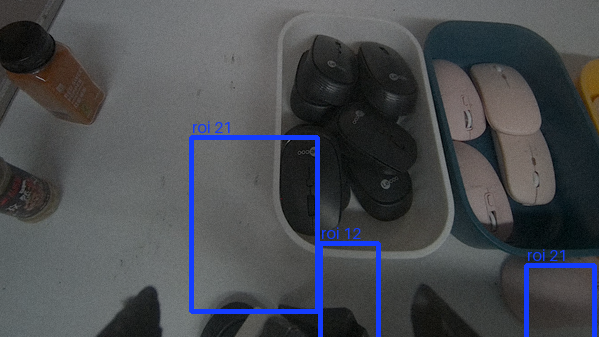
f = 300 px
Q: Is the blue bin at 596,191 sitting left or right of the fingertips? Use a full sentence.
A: Relative to the gripper, the blue bin at 596,191 is on the right.
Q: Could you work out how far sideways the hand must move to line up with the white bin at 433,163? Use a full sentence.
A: With respect to the gripper tips, the lateral displacement of the white bin at 433,163 is 14.5 centimeters to the right.
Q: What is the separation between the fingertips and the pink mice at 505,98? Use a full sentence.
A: The gap between the jaw tips and the pink mice at 505,98 is about 37.3 centimeters.
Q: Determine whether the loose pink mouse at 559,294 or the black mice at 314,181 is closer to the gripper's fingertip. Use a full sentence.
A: Between the loose pink mouse at 559,294 and the black mice at 314,181, the closer to the fingers is the black mice.
